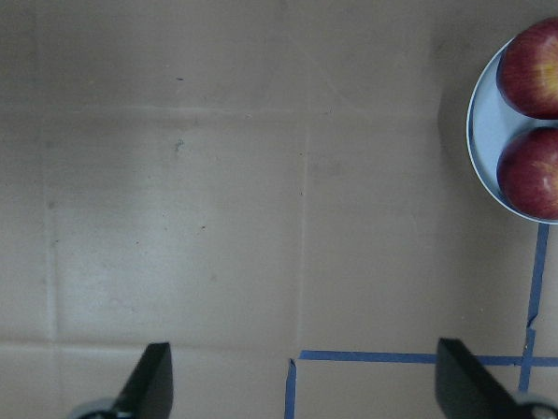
If the camera had to face away from the apple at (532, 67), which way would it rotate, left or right?

left

After a pan to centre the apple that stops halfway, on which side of centre does the apple remain, right or left?

right

Which way should the wrist camera pan, left or right, to bring the plate at (493, 122) to the middle of the image?

right

